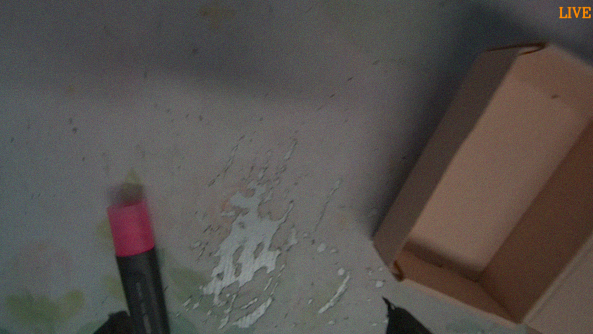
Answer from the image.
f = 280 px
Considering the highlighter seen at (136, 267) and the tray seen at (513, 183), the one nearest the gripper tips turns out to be the highlighter.
